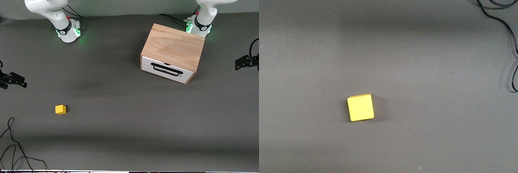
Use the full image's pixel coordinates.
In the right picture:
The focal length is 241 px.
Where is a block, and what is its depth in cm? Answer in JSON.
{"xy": [361, 107], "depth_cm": 50.4}
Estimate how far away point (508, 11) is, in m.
0.51
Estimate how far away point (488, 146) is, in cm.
55.1
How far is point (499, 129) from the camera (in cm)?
54.5
